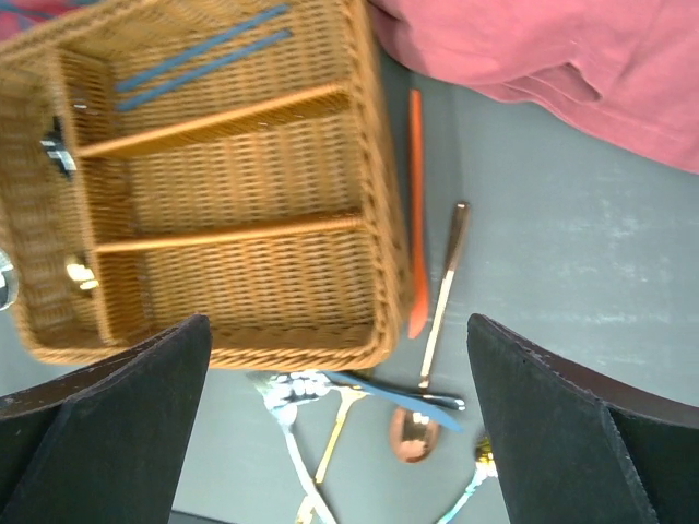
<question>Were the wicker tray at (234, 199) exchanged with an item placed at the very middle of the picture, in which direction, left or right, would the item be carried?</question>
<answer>left</answer>
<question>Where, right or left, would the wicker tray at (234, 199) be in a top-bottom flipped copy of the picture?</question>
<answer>left</answer>
